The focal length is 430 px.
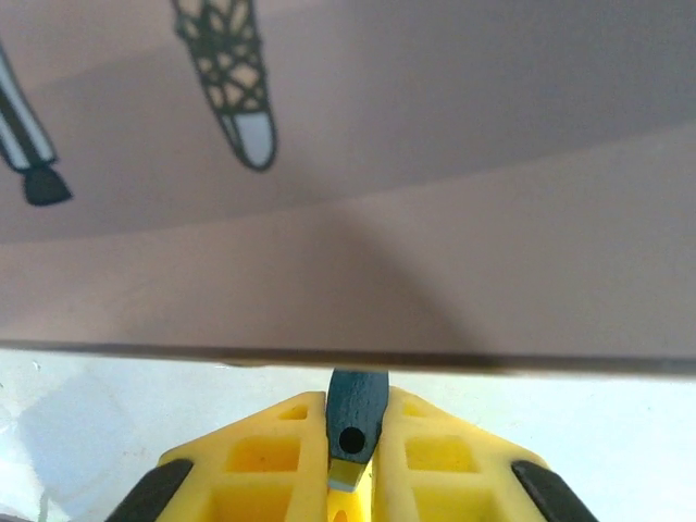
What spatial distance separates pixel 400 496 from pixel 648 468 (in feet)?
0.388

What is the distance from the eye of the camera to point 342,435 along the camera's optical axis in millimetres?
76

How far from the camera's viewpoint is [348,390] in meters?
0.078

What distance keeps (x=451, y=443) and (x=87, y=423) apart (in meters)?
0.242

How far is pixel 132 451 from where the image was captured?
0.773 ft

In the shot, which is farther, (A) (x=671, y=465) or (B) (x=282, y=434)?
(A) (x=671, y=465)

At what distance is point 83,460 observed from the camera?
0.261 m

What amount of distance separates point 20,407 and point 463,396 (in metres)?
0.269

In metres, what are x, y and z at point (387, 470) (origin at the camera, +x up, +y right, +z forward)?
(-0.031, 0.006, 0.062)

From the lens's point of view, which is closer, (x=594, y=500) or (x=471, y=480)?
(x=471, y=480)

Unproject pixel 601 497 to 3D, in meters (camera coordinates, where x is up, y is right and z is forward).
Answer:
(-0.079, 0.086, 0.142)

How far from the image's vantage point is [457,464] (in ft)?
0.232

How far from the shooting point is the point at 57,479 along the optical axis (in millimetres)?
287

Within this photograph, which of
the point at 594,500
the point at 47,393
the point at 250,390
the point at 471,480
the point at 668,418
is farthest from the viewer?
the point at 47,393

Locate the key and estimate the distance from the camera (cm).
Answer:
(355,422), 7.5 cm

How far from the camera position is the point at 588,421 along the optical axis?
13.1 cm

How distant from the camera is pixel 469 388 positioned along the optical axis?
0.460 ft

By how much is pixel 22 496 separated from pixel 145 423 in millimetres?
204
